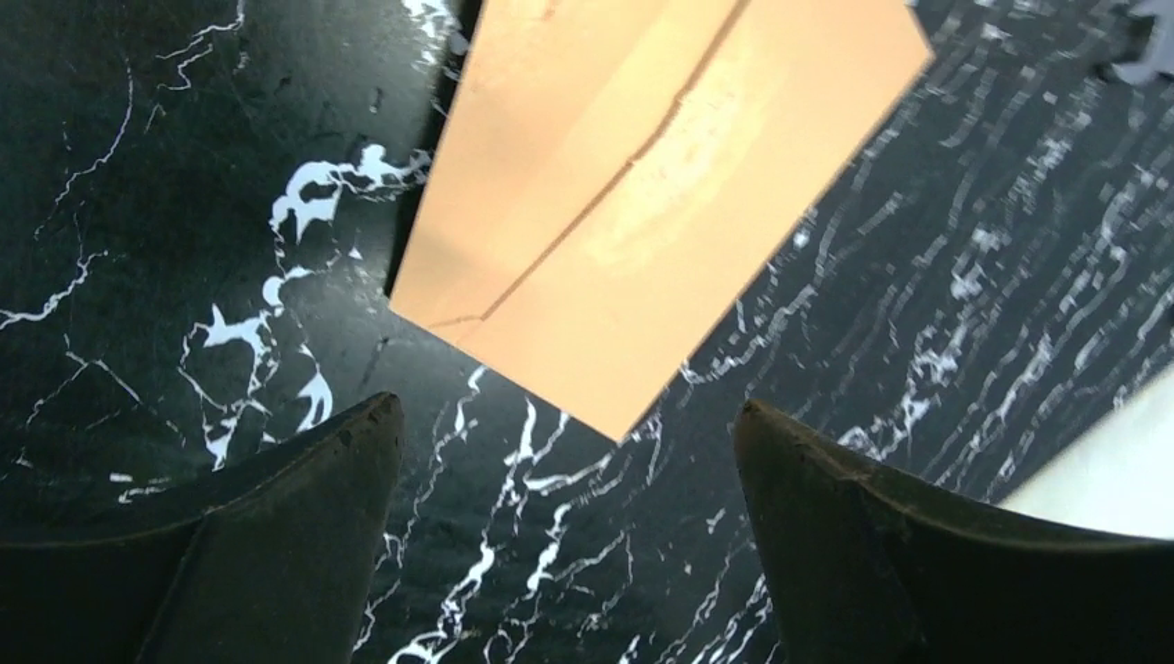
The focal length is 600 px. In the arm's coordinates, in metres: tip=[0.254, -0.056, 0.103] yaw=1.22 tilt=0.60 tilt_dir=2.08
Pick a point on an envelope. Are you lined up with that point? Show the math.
Envelope: pixel (662, 121)
Spot straight below the gripper: (473, 295)
Error right in the image ≈ 0.076 m
Error up in the image ≈ 0.059 m
Image right, in the arm's axes = (cos(yaw), sin(yaw)) = (cos(1.22), sin(1.22)) = (0.344, 0.939)
Image up, in the arm's axes = (-sin(yaw), cos(yaw)) = (-0.939, 0.344)
Move = error right * image right + error up * image up = 0.076 * (0.344, 0.939) + 0.059 * (-0.939, 0.344) = (-0.029, 0.092) m
Target = tip + move = (0.254, -0.056) + (-0.029, 0.092) = (0.225, 0.036) m
Length of the move = sqrt((-0.029)^2 + 0.092^2) = 0.096 m
Lined up (within 0.02 m)? 0.096 >= 0.02, so no
